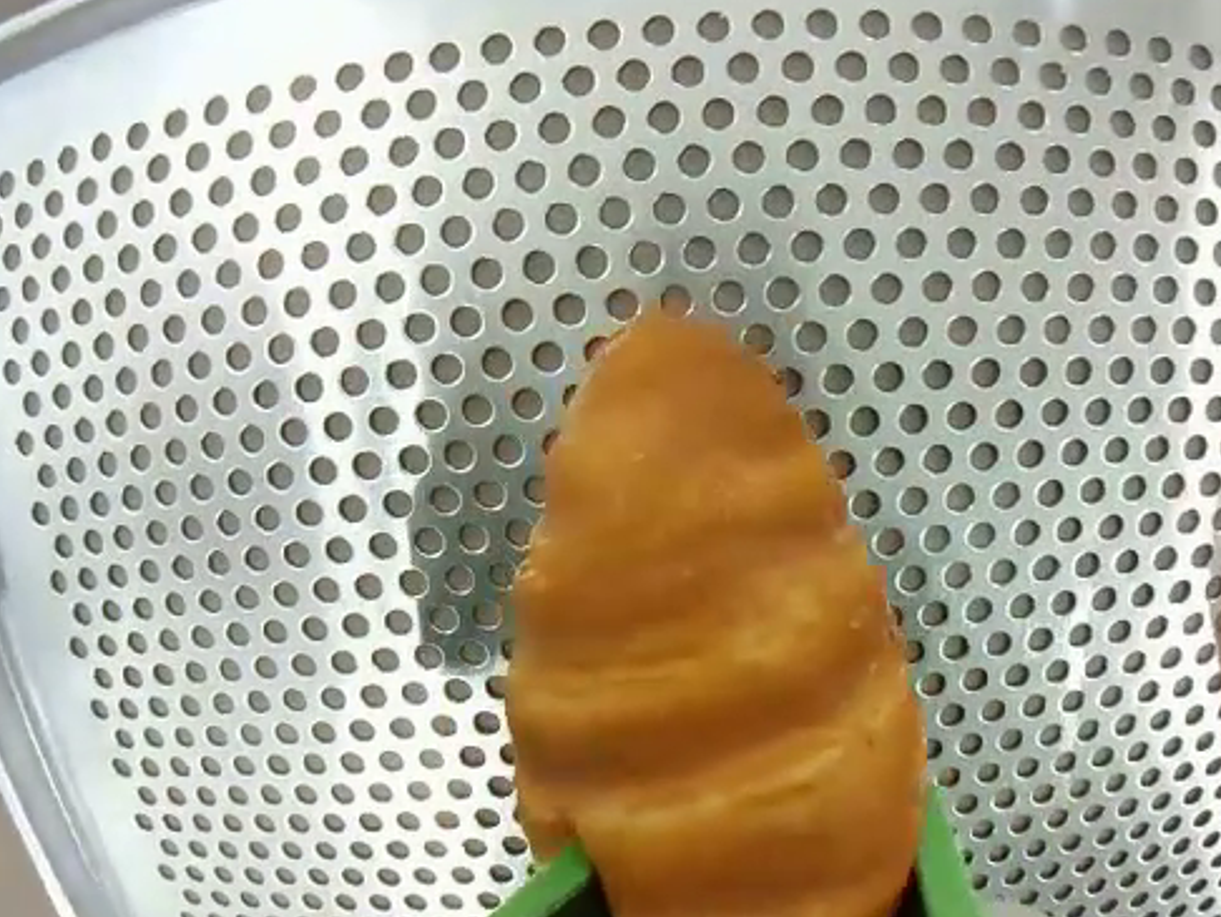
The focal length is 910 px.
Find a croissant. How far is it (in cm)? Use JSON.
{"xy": [714, 714], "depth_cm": 11.1}
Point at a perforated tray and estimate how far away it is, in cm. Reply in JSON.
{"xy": [1079, 244], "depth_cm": 13.4}
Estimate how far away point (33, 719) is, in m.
0.152
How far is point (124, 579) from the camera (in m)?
0.145
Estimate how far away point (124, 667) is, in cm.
15.0
